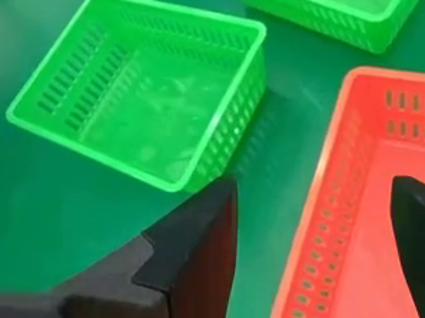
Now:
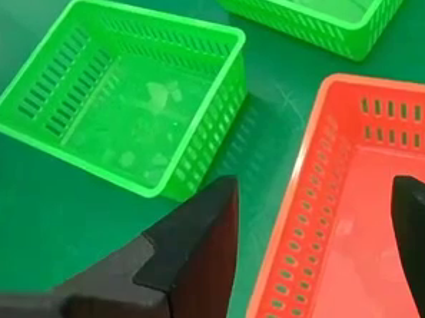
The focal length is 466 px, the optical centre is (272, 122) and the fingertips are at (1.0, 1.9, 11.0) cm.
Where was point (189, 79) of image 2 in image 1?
[208, 73]
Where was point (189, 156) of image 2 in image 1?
[211, 151]
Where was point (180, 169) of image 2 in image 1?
[202, 164]
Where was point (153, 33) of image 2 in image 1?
[172, 27]
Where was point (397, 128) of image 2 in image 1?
[421, 122]
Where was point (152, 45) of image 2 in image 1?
[170, 39]
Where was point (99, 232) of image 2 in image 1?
[120, 227]
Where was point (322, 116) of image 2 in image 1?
[346, 110]
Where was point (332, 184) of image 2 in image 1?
[356, 178]
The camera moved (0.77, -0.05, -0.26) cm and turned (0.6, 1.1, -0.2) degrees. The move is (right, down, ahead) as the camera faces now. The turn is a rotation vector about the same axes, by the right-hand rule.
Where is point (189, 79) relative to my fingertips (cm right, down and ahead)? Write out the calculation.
Same point in image 1: (208, 73)
Lens distortion: small
Without the rotation = (208, 73) rotated by (-0.6, -1.1, 0.2) degrees = (199, 78)
Shift in x = 199 − 189 = 10 px
Pixels from centre = 199 − 272 = -73 px
Depth = (focal length × move right − pixels from centre × move ahead) ÷ shift = (466 × 0.77 − (-73) × (-0.26)) ÷ 10 = (358.82 − 18.98) ÷ 10 = 339.84 ÷ 10 = 34.0 cm
Right of the camera = (x − centre x) × depth ÷ focal length = (189 − 272) × 34.0 ÷ 466 = -6.1 cm
Down from the camera = (y − centre y) × depth ÷ focal length = (79 − 122) × 34.0 ÷ 466 = -3.1 cm
Offset = (right, down, depth) − fingertips = (-6.1, -3.1, 34.0) − (1.0, 1.9, 11.0) = (-7.1, -5.0, 23.0) cm
Is that point where the fingertips would close? no
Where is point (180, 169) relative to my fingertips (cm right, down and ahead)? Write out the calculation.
Same point in image 1: (202, 164)
Lens distortion: small
Without the rotation = (202, 164) rotated by (-0.6, -1.1, 0.2) degrees = (193, 169)
Shift in x = 193 − 180 = 13 px
Pixels from centre = 193 − 272 = -79 px
Depth = (focal length × move right − pixels from centre × move ahead) ÷ shift = (466 × 0.77 − (-79) × (-0.26)) ÷ 13 = (358.82 − 20.54) ÷ 13 = 338.28 ÷ 13 = 26.0 cm
Right of the camera = (x − centre x) × depth ÷ focal length = (180 − 272) × 26.0 ÷ 466 = -5.1 cm
Down from the camera = (y − centre y) × depth ÷ focal length = (169 − 122) × 26.0 ÷ 466 = 2.6 cm
Offset = (right, down, depth) − fingertips = (-5.1, 2.6, 26.0) − (1.0, 1.9, 11.0) = (-6.1, 0.7, 15.0) cm
Is that point where the fingertips would close? no
